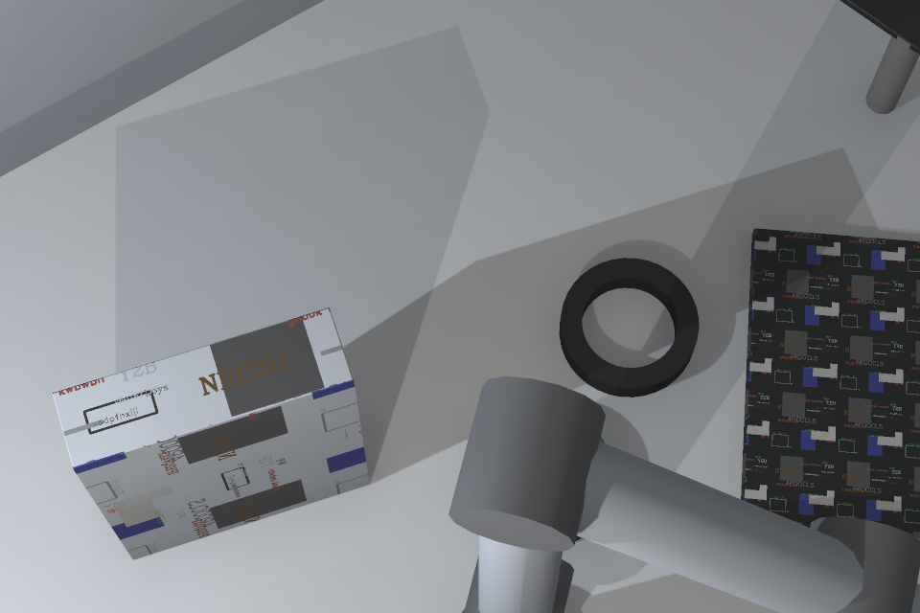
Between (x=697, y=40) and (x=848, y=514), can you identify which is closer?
(x=848, y=514)

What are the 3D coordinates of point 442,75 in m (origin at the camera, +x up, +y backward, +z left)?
(0.195, -1.732, 0.015)

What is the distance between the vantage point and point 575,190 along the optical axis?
169.6 cm

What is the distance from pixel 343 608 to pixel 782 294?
430 millimetres

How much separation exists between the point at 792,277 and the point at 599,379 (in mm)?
182

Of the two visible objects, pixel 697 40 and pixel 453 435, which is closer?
pixel 453 435

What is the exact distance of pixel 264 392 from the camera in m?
1.36

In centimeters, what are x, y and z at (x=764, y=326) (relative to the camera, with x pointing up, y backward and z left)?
(-1.6, -164.1, -24.3)

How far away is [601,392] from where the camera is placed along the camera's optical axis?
1637mm

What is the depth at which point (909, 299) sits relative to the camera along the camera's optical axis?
1649 millimetres

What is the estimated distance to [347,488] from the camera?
160.0cm

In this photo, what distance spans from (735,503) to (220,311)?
644 mm

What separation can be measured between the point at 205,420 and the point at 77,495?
29.8 centimetres

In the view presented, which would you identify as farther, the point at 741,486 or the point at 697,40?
the point at 697,40

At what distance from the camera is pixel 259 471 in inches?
58.30

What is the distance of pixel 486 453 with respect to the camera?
1043 millimetres

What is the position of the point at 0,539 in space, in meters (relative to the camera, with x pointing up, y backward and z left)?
(-0.181, -1.595, 0.356)

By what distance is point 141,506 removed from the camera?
1.47 meters

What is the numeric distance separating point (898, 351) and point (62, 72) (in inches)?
29.08

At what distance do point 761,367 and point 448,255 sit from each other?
10.57 inches

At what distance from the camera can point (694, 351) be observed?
1.65 m
